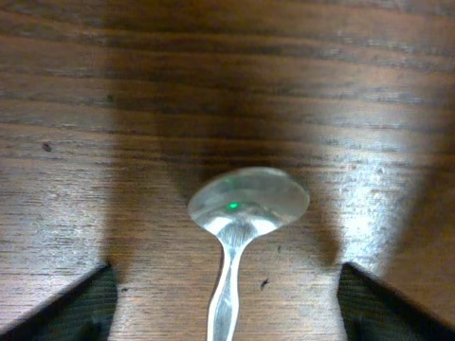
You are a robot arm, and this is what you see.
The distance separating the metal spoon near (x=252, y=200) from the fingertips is 3.2 centimetres.
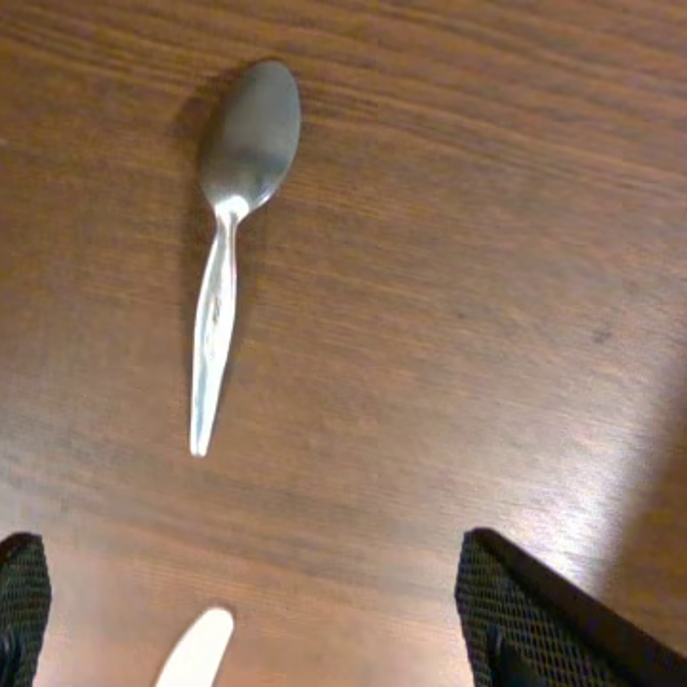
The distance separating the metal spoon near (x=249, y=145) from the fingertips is 12.3 centimetres.
